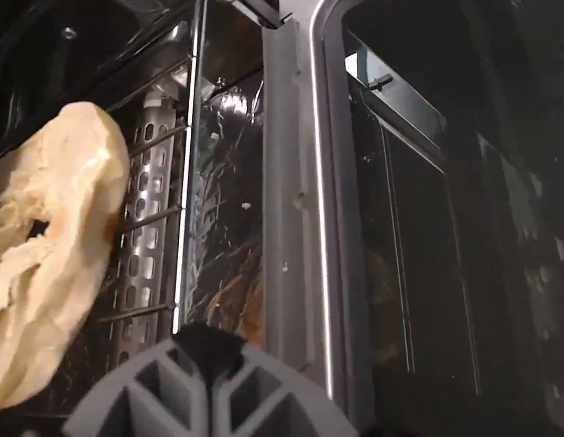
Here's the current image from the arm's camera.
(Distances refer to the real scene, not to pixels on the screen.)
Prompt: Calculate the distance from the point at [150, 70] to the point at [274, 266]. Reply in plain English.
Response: It comes to 11.9 cm.

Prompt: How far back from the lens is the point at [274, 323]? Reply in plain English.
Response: 15.9 cm from the camera.

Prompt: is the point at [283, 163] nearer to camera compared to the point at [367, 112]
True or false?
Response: true

